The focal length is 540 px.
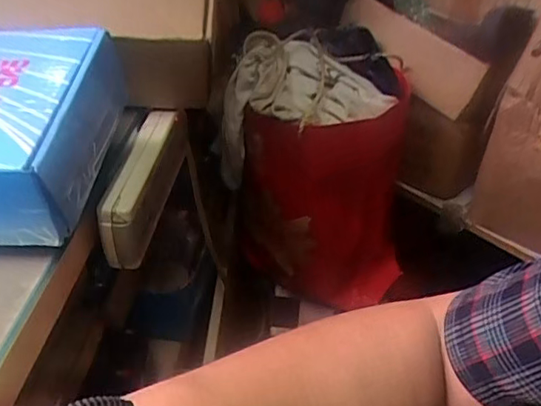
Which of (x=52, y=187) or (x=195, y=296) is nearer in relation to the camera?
(x=52, y=187)

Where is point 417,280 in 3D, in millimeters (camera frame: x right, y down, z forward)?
(257, 136, 947)

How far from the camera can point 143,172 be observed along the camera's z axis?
1.435 feet

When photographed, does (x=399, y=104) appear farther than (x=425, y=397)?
Yes

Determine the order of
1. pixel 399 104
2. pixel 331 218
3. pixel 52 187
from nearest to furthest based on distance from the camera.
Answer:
pixel 52 187, pixel 399 104, pixel 331 218

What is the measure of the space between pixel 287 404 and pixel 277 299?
0.690 meters

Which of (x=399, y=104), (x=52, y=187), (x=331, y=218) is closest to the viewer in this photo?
(x=52, y=187)

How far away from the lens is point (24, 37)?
0.393 m

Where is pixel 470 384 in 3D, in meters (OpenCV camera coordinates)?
(0.127, 0.115, 0.344)

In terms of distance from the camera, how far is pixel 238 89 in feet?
2.552

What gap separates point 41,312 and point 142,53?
27.5 centimetres

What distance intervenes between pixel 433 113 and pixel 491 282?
0.458 m

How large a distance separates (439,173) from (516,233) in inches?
6.30

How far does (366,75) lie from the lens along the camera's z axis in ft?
2.512

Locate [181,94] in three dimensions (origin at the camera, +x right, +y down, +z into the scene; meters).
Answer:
(-0.120, -0.147, 0.732)

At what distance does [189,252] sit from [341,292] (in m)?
0.305

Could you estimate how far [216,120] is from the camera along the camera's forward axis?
804mm

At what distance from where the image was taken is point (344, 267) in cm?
90.1

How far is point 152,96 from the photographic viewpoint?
0.684m

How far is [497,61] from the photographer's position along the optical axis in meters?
0.731

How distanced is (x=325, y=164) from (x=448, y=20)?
0.331m

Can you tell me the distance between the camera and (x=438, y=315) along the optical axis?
370mm

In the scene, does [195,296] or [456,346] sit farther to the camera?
[195,296]
